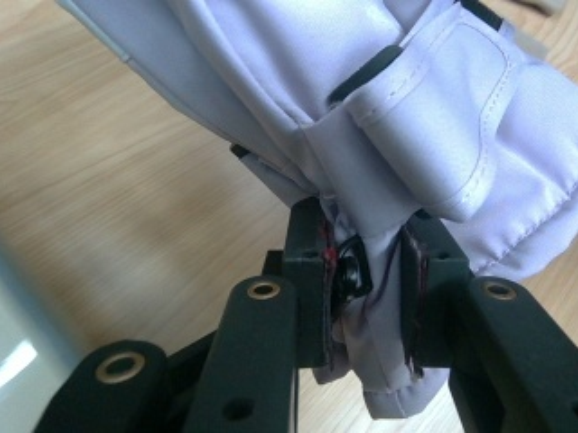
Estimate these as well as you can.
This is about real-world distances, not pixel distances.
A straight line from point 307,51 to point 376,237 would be 0.042 metres long.
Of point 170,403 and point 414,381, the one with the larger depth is point 414,381.
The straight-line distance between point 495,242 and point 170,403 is 0.082 metres.
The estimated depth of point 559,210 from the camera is 0.096 metres.
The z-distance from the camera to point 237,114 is 0.089 metres.
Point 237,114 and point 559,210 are 0.085 metres apart.
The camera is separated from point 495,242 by 0.096 metres.
